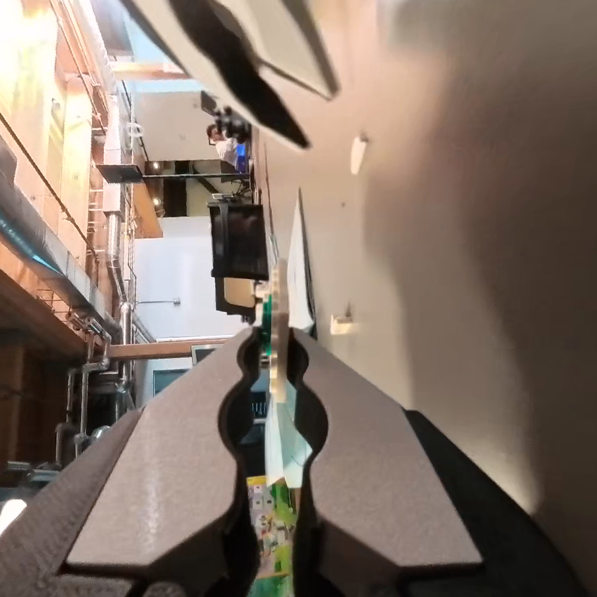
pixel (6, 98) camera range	485.0 centimeters
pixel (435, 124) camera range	12.5 centimeters
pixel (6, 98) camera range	485.2 centimeters
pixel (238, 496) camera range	6.9 centimeters
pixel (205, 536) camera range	6.1 centimeters
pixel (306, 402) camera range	10.1 centimeters
